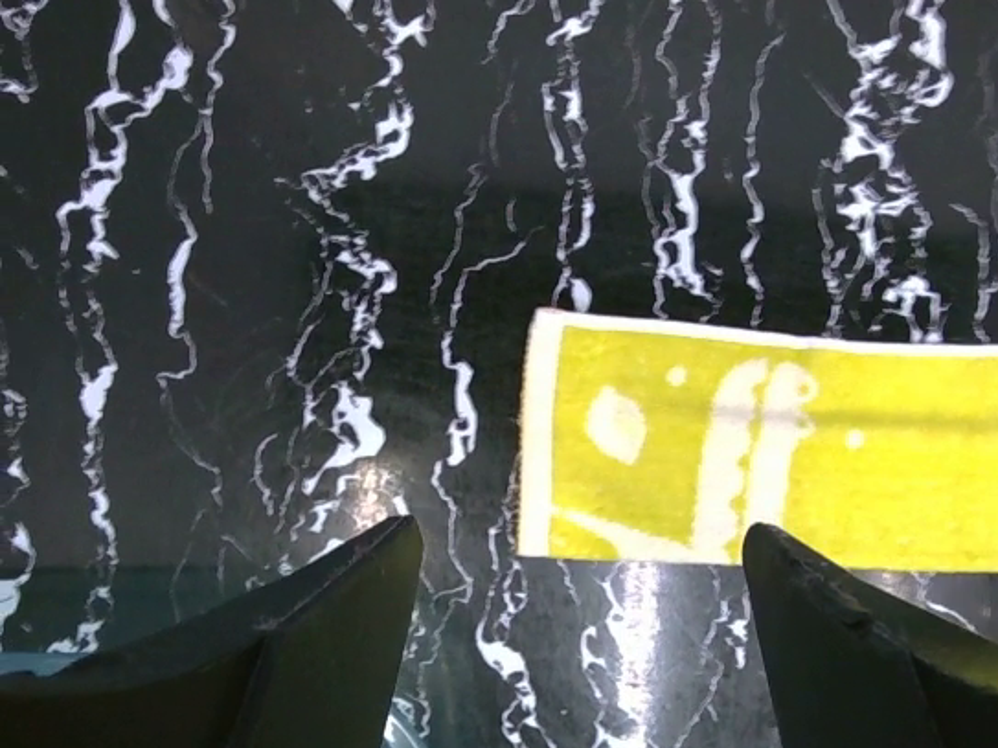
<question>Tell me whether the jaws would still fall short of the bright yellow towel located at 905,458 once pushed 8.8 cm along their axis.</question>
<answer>Yes.</answer>
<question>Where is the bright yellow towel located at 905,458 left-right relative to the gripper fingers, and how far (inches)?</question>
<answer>right 6.7</answer>
